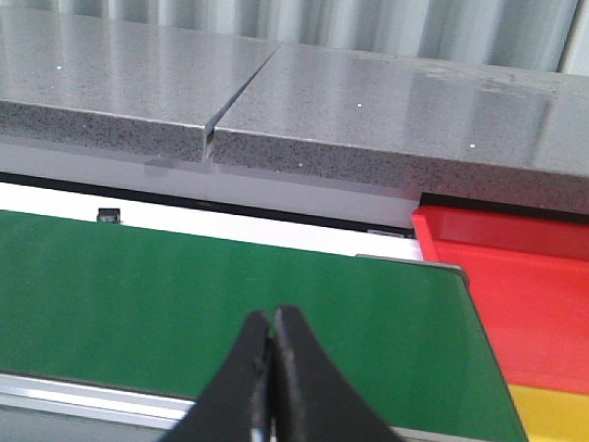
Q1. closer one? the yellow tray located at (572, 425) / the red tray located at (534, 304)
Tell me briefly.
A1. Looks like the yellow tray.

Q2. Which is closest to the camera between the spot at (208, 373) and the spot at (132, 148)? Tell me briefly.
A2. The spot at (208, 373).

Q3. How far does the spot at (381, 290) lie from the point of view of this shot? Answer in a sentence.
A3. That's 34.8 cm.

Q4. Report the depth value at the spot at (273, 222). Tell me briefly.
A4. Estimated at 56.3 cm.

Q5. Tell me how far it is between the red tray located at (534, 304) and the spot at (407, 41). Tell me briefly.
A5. 64.5 cm or so.

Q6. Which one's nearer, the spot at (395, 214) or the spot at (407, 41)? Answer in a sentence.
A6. The spot at (395, 214) sits closer.

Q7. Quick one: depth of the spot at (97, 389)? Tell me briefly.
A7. Estimated at 25.0 cm.

